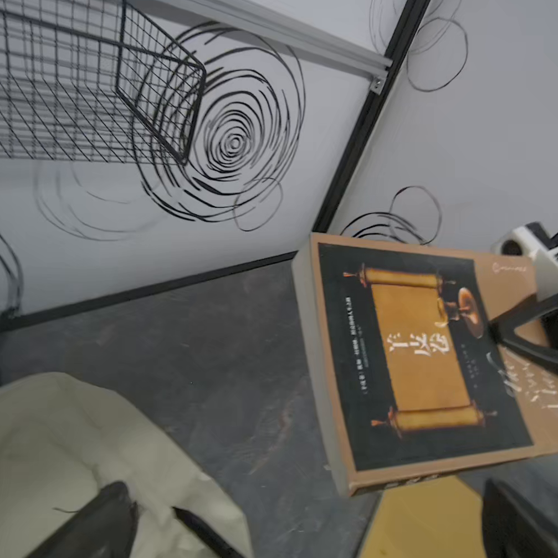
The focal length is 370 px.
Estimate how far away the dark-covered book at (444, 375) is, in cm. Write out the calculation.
Real size ≈ 14.7 cm
Endpoints: (418, 246), (463, 469)
Size in the image = √((463 − 418)² + (469 − 246)²) = 227 px
Distance = focal length × real size / size in the image = 370 × 14.7 / 227 = 24.0 cm
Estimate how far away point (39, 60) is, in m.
0.391
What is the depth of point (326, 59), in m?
0.654
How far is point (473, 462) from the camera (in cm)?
22.4
